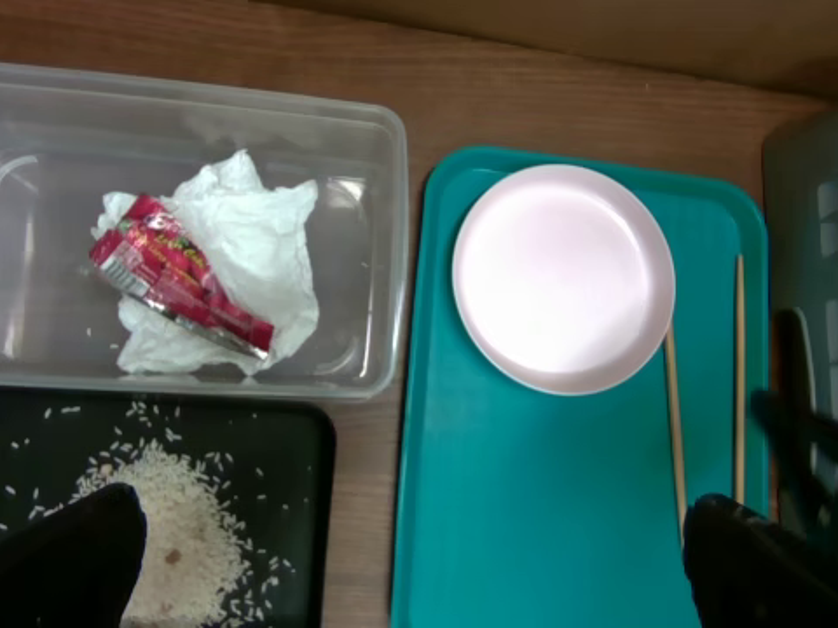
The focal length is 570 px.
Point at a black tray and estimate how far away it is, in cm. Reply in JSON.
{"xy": [278, 435], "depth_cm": 42.3}
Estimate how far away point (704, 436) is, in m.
0.474
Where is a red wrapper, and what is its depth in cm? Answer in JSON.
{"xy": [145, 255], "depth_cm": 37.8}
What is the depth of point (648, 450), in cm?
46.6
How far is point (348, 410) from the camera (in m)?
0.437
